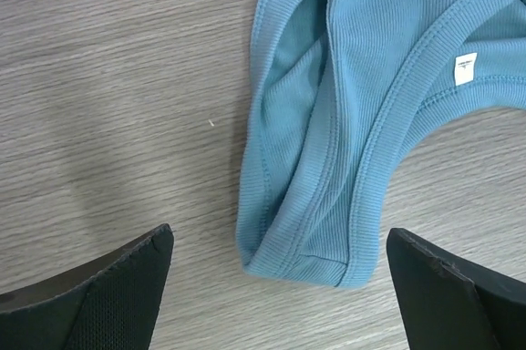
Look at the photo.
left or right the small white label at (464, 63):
right
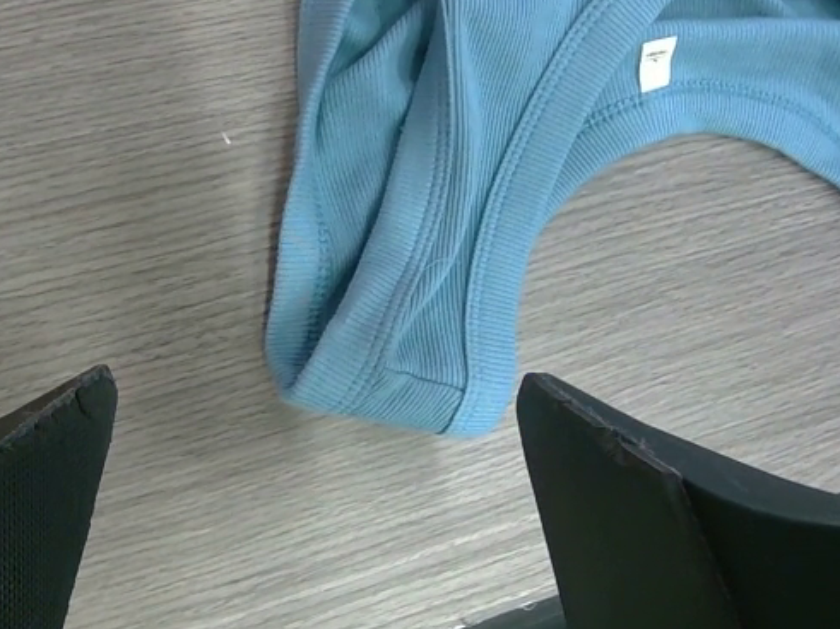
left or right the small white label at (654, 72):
right
